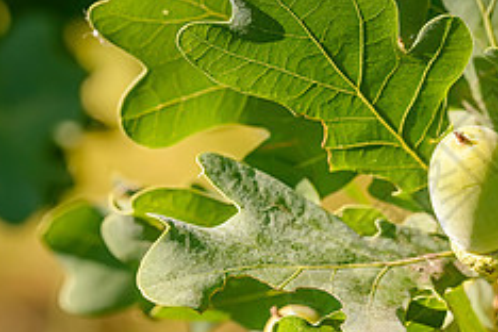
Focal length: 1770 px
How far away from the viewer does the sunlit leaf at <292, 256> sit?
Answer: 340 millimeters
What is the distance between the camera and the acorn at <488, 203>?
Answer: 322 millimeters
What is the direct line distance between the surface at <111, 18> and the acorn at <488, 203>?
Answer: 95 millimeters
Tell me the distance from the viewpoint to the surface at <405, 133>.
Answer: 353 millimeters
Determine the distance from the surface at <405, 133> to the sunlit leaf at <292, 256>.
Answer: 35 millimeters
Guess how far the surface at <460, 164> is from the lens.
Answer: 321 millimeters
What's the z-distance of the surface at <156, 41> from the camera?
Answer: 371 millimeters
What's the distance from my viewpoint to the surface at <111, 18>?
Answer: 366 millimeters
